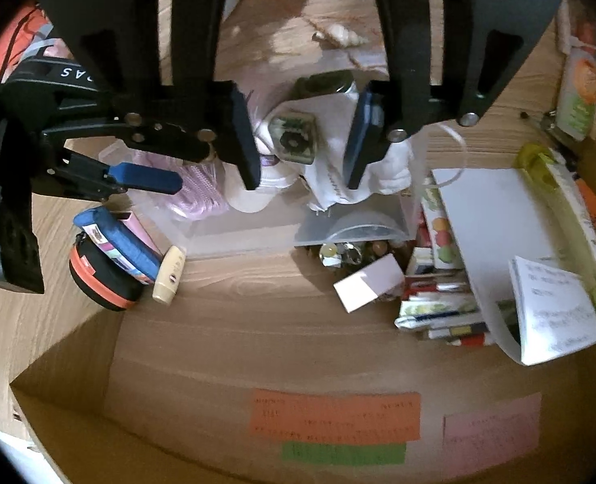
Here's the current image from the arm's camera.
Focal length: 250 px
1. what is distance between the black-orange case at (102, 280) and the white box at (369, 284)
The estimated distance from the white box at (369, 284) to the black-orange case at (102, 280) is 39.8 centimeters.
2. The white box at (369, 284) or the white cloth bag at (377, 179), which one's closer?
From the camera's viewpoint, the closer of the white cloth bag at (377, 179) and the white box at (369, 284) is the white cloth bag.
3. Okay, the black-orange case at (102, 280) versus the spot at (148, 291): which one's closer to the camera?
Between the spot at (148, 291) and the black-orange case at (102, 280), the nearer to the camera turns out to be the black-orange case at (102, 280).
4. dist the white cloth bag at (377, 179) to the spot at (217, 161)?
Straight-line distance, the white cloth bag at (377, 179) to the spot at (217, 161): 14.0 centimeters.
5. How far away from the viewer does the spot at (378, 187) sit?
The distance from the camera to the spot at (378, 187) is 16.5 centimeters.
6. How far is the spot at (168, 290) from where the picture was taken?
In this image, the depth of the spot at (168, 290) is roughly 36.4 centimeters.
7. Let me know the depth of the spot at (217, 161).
From the viewpoint of this photo, the spot at (217, 161) is 20.9 centimeters away.
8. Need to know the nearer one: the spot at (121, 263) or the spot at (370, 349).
Comparing how far the spot at (121, 263) and the spot at (370, 349) are from the camera, the nearer is the spot at (370, 349).
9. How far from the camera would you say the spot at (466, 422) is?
The distance from the camera to the spot at (466, 422) comes out to 17.9 centimeters.
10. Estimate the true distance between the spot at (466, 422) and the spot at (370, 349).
The distance from the spot at (466, 422) to the spot at (370, 349) is 16.3 centimeters.
